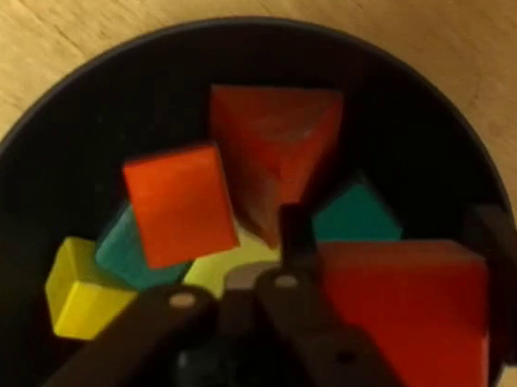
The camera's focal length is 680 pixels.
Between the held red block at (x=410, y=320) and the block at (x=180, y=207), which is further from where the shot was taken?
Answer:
block
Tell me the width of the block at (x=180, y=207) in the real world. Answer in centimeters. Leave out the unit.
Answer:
2.9
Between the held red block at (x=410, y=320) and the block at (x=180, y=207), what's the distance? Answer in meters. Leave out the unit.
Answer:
0.081
